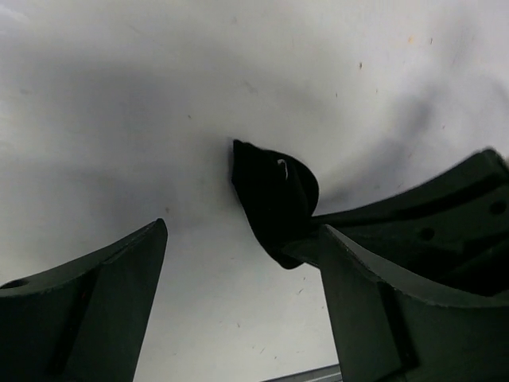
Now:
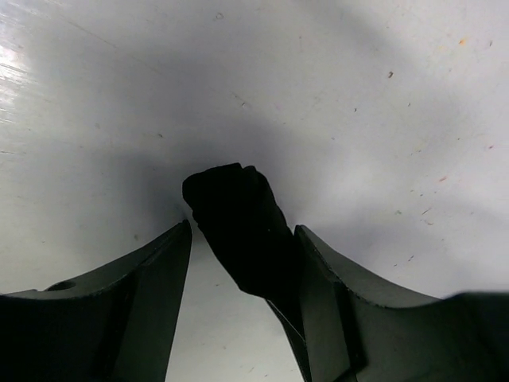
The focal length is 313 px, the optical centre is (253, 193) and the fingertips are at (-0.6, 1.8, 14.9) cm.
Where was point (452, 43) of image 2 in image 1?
[403, 40]
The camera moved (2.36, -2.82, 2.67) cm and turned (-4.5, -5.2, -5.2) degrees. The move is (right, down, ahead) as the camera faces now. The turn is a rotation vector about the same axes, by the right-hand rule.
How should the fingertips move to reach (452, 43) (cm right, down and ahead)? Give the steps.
In image 1: (403, 40)
Lens distortion: small
Corrected for the turn = (403, 40) rotated by (4.5, 5.2, 5.2) degrees = (463, 16)
Shift in y = 16 - 43 = -27 px
Pixels from centre = 16 - 193 = -177 px
Depth = (focal length × move down - pixels from centre × move ahead) / shift = (313 × (-2.82) - (-177) × 2.67) / (-27) = (-882.66 - (-472.59)) / (-27) = -410.07 / (-27) = 15.2 cm
Right of the camera ≈ 9.9 cm
Down from the camera ≈ -7.4 cm
From the fingertips = (right, down, depth) - fingertips = (9.9, -7.4, 15.2) - (-0.6, 1.8, 14.9) = (10.5, -9.2, 0.3) cm
Between the fingers? no
